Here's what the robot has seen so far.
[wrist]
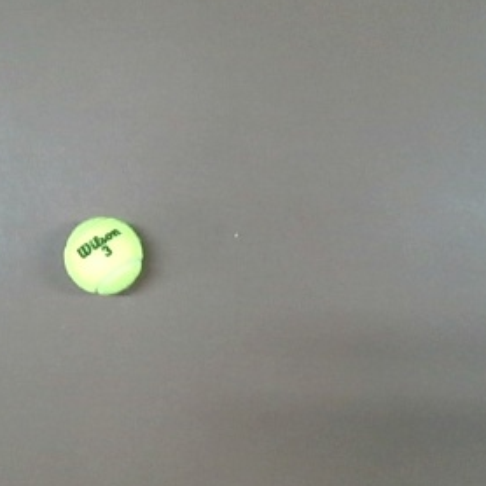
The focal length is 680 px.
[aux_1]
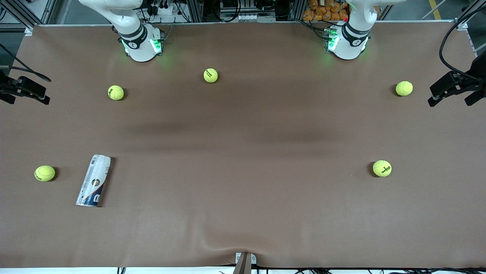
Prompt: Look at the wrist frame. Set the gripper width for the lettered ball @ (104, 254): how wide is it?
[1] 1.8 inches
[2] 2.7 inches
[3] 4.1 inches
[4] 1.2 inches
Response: [2]

